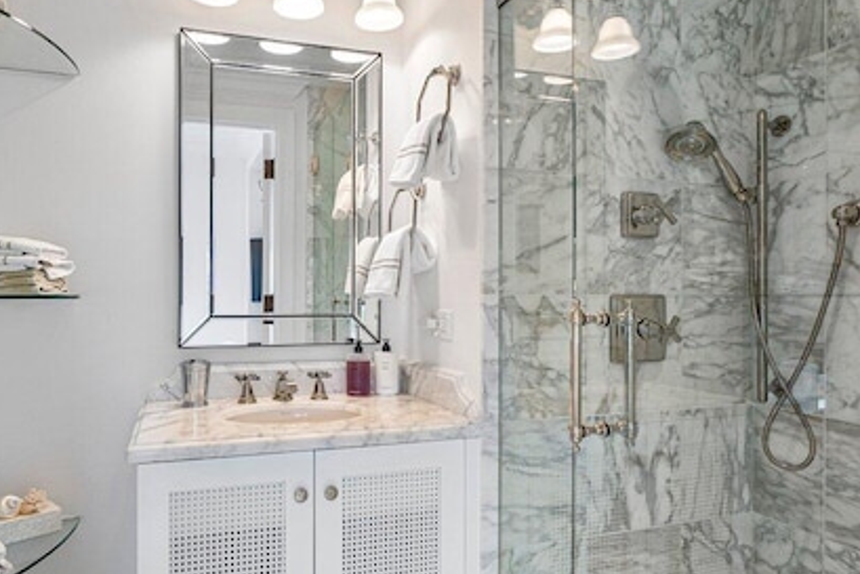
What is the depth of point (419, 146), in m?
1.742
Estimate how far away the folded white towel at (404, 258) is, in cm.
190.4
